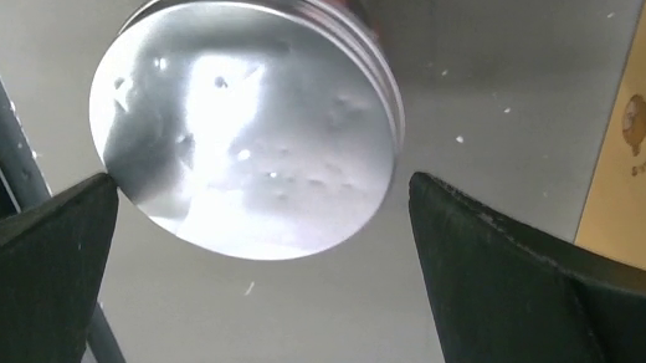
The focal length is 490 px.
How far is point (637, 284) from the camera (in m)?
0.074
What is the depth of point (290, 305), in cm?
25.6
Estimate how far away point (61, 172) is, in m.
0.233
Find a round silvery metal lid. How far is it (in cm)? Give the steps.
Location: (242, 129)
Opposite edges: (137, 23), (350, 235)
Span in the image = √((350 − 137)² + (235 − 23)²) = 301 px
True span ≈ 7.8 cm
Distance from the camera = focal length × true span ÷ span in the image = 490 × 7.8 ÷ 301 = 12.7 cm
